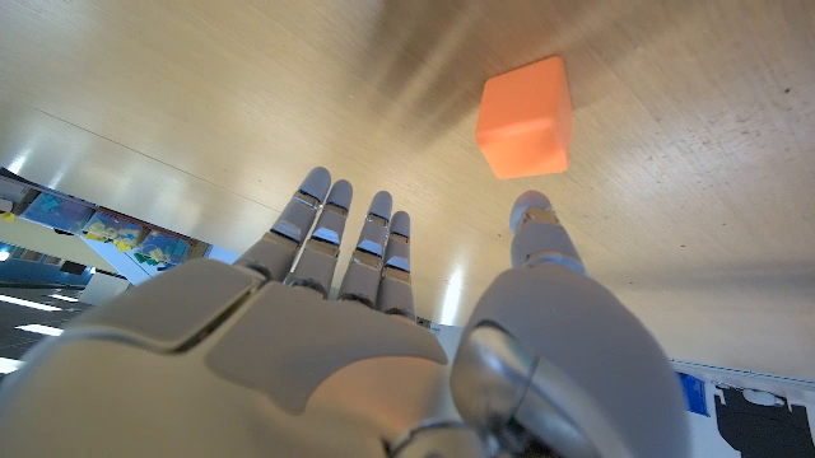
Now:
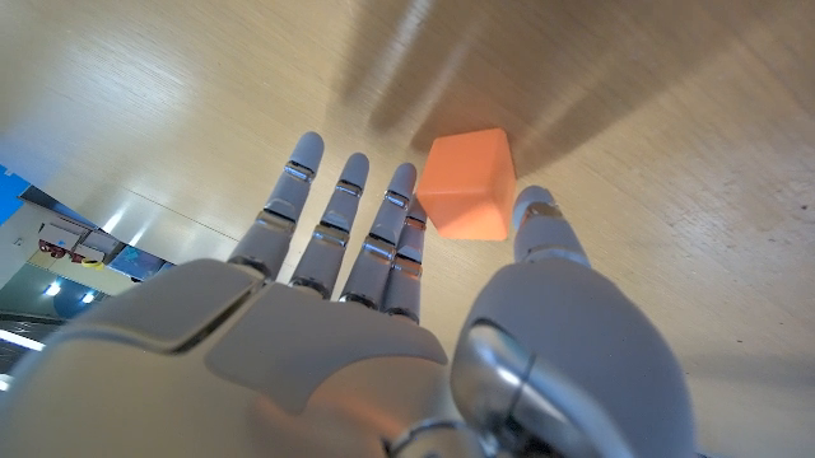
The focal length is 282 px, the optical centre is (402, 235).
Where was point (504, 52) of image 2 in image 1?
out of view
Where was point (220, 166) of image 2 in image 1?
[162, 69]
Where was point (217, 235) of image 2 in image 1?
[164, 170]
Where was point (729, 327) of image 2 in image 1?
[681, 237]
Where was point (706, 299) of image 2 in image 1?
[669, 210]
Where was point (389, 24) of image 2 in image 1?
out of view
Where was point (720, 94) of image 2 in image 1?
out of view
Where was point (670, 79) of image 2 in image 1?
out of view
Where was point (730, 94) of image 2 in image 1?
out of view
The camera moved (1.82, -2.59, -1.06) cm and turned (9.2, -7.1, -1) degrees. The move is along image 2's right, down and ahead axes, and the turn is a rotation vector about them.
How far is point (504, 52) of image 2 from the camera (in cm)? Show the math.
Match in image 1: out of view, so can't triangulate
Depth: about 12.9 cm
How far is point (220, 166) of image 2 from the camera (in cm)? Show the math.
Match in image 1: (162, 69)
Lens distortion: small, but non-square pixels can throw off triangulation
Depth: about 30.0 cm
